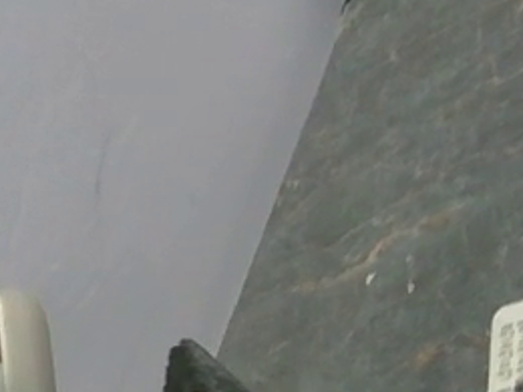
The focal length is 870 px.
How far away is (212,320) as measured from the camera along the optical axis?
34.98 inches

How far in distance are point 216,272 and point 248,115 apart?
0.540 ft

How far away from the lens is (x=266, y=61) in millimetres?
934

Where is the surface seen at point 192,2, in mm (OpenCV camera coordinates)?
(-72, -194, 896)

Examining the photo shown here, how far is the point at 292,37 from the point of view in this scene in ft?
3.11

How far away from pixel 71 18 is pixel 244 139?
215mm

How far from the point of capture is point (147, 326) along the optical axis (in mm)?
858

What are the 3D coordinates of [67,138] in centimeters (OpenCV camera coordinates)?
(-18.7, -5.7, 82.7)

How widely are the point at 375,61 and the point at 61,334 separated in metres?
0.38

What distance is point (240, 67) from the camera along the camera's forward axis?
919mm

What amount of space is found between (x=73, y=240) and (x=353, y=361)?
316 mm

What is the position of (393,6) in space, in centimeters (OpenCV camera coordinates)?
(10.8, -16.3, 81.6)

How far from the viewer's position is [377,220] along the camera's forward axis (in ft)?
2.27

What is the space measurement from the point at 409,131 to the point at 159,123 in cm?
26.7

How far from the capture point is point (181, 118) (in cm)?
88.6

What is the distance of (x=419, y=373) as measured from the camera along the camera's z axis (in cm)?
57.7

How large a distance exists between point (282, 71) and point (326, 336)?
1.162 feet

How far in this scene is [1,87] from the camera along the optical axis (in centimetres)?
79.7
